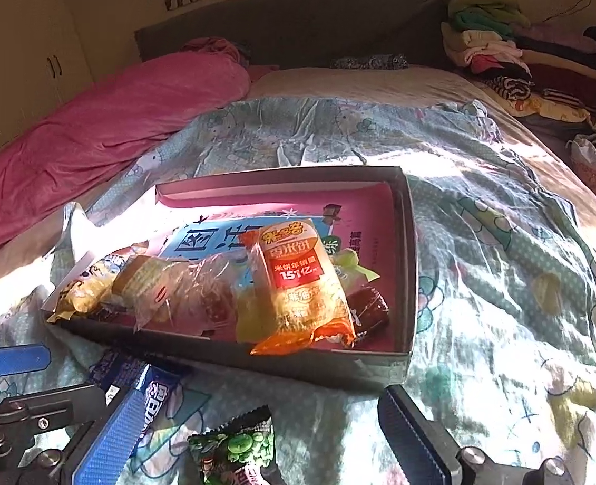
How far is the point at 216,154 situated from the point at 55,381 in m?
0.426

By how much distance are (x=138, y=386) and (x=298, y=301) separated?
0.363ft

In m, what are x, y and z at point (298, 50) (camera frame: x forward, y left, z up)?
(1.777, -0.035, 1.213)

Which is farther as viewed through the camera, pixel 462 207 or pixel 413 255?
pixel 462 207

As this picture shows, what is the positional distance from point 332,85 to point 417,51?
989 millimetres

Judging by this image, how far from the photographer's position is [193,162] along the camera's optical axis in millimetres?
511

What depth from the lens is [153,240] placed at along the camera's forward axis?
0.334 meters

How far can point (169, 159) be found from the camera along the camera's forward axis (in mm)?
596

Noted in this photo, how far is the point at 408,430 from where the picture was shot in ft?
0.264

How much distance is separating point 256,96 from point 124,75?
1.529 feet

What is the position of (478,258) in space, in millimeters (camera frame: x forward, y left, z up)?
(230, -145, -7)

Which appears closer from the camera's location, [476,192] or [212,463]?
[212,463]

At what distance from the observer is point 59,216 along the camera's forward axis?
504 mm

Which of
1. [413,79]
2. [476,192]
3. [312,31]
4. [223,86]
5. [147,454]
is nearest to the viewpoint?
[147,454]

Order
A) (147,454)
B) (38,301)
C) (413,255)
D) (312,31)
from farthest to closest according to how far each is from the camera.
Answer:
1. (312,31)
2. (38,301)
3. (413,255)
4. (147,454)

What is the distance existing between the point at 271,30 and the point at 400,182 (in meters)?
1.971

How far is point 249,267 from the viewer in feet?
0.690

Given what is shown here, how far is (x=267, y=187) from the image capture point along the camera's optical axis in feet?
1.193

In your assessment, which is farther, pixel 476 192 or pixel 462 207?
pixel 476 192

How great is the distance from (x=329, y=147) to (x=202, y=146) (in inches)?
9.77

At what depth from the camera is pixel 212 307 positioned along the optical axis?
19.4cm

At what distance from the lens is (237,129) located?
0.628 m

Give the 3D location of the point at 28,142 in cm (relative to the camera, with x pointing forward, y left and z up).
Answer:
(55.8, 63.2, 28.4)
